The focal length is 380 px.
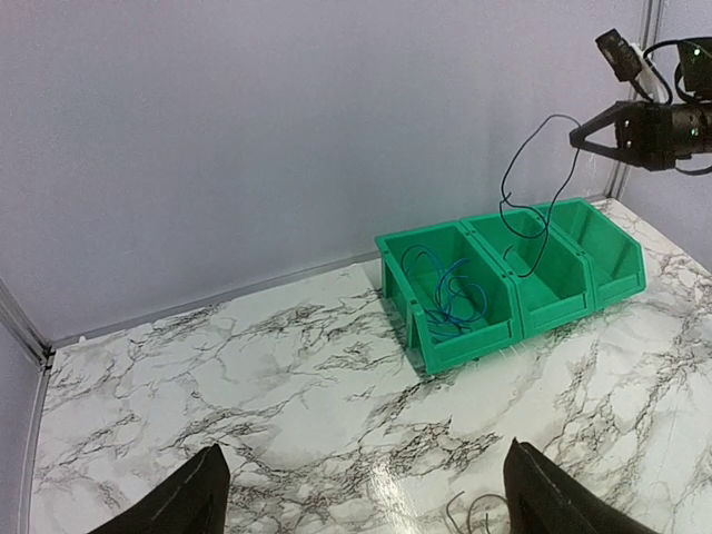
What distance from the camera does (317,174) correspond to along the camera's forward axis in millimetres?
488

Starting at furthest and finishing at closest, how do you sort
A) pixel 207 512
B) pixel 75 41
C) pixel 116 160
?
pixel 116 160 > pixel 75 41 > pixel 207 512

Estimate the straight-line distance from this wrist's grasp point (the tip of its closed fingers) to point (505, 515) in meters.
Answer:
0.28

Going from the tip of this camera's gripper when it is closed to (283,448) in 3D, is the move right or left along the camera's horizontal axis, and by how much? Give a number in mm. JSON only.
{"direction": "left", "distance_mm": 82}

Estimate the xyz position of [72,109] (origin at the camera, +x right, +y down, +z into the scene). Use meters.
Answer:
(-0.337, -0.191, 0.316)

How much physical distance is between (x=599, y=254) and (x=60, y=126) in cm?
77.2

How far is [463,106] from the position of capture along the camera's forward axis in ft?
1.62

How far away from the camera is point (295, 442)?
0.35 metres

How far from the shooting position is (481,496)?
296 mm

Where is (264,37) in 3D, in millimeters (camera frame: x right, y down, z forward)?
(-112, -268, 357)

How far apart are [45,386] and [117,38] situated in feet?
1.60

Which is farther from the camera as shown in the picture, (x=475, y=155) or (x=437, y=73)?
(x=475, y=155)

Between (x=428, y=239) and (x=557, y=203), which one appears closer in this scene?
(x=428, y=239)

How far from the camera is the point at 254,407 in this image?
38.4 cm

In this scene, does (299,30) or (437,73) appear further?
(437,73)

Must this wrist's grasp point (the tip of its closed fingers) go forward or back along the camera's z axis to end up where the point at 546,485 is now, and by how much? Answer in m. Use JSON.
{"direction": "back", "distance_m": 0.025}

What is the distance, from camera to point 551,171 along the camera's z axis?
0.63m

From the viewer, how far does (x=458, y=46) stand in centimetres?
43.5

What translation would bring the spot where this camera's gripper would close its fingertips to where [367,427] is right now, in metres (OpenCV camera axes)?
(0.004, 0.103, 0.269)

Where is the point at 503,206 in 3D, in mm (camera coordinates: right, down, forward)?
(254, -124, 643)

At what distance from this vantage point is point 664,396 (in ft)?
1.12

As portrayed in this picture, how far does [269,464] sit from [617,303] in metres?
0.51

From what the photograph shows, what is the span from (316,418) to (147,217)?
331mm

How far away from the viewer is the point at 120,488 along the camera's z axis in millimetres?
300

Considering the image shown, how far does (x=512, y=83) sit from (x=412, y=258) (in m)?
0.32

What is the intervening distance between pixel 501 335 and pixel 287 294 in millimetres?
291

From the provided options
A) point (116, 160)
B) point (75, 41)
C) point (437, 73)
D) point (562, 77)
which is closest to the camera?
point (75, 41)
